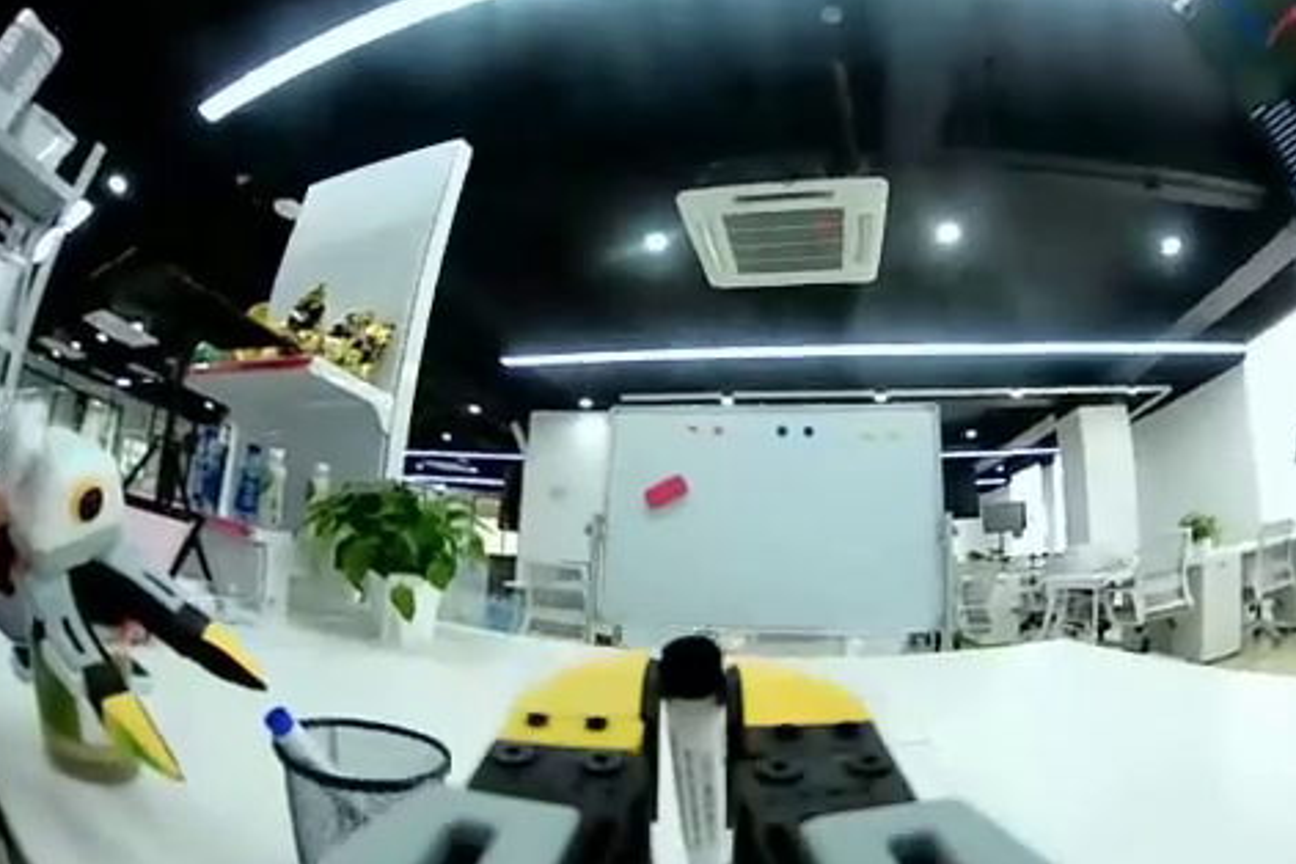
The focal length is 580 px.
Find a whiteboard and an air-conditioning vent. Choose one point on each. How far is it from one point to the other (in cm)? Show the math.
Whiteboard: at (810, 521), depth ≈ 141.6 cm
Air-conditioning vent: at (785, 232), depth ≈ 271.4 cm
Gap in the image plane ≈ 107.9 cm
Depth gap = 271.4 - 141.6 = 129.8 cm
Total distance = √(gap in the image plane² + depth gap²) = √(107.9² + 129.8²) = 168.8 cm
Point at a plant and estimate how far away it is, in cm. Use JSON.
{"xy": [386, 532], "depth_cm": 88.9}
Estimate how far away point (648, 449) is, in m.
1.541
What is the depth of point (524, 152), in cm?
291.9
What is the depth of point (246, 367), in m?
1.045
